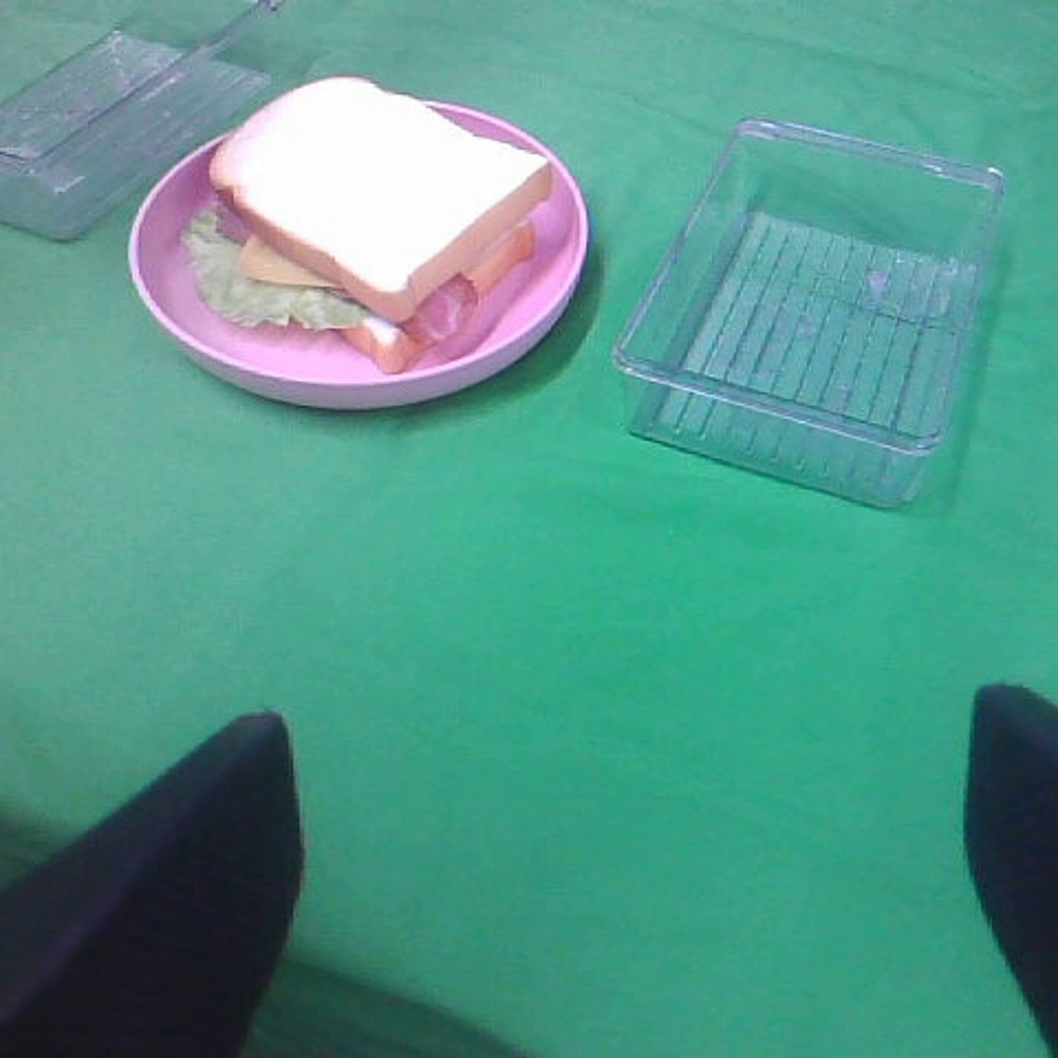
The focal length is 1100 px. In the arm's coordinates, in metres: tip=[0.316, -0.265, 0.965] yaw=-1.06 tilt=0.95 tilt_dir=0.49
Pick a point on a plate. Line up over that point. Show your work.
Plate: pixel (292, 364)
Spot straight below the gripper: (573, 1054)
Offset right in the image ~ -0.123 m
Offset up in the image ~ 0.270 m
Image right, in the arm's axes = (cos(yaw), sin(yaw)) = (cos(-1.06), sin(-1.06)) = (0.489, -0.872)
Image up, in the arm's axes = (-sin(yaw), cos(yaw)) = (0.872, 0.489)
Move = offset right * image right + offset up * image up = -0.123 * (0.489, -0.872) + 0.270 * (0.872, 0.489) = (0.175, 0.239) m
New position = tip + move = (0.316, -0.265) + (0.175, 0.239) = (0.491, -0.026) m
Length of the move = sqrt(0.175**2 + 0.239**2) = 0.296 m
Lined up to begin with (within 0.02 m)? 0.296 >= 0.02, so no
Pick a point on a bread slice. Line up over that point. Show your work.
Bread slice: pixel (369, 188)
Spot straight below the gripper: (573, 1054)
Offset right in the image ~ -0.093 m
Offset up in the image ~ 0.340 m
Image right, in the arm's axes = (cos(yaw), sin(yaw)) = (cos(-1.06), sin(-1.06)) = (0.489, -0.872)
Image up, in the arm's axes = (-sin(yaw), cos(yaw)) = (0.872, 0.489)
Move = offset right * image right + offset up * image up = -0.093 * (0.489, -0.872) + 0.340 * (0.872, 0.489) = (0.251, 0.247) m
New position = tip + move = (0.316, -0.265) + (0.251, 0.247) = (0.567, -0.018) m
Length of the move = sqrt(0.251**2 + 0.247**2) = 0.352 m
Lined up to begin with (within 0.02 m)? 0.352 >= 0.02, so no
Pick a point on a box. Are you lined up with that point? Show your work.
Box: pixel (790, 347)
Spot straight below the gripper: (573, 1054)
Offset right in the image ~ 0.099 m
Offset up in the image ~ 0.293 m
Image right, in the arm's axes = (cos(yaw), sin(yaw)) = (cos(-1.06), sin(-1.06)) = (0.489, -0.872)
Image up, in the arm's axes = (-sin(yaw), cos(yaw)) = (0.872, 0.489)
Move = offset right * image right + offset up * image up = 0.099 * (0.489, -0.872) + 0.293 * (0.872, 0.489) = (0.304, 0.057) m
New position = tip + move = (0.316, -0.265) + (0.304, 0.057) = (0.620, -0.208) m
Length of the move = sqrt(0.304**2 + 0.057**2) = 0.309 m
Lined up (within 0.02 m)? 0.309 >= 0.02, so no
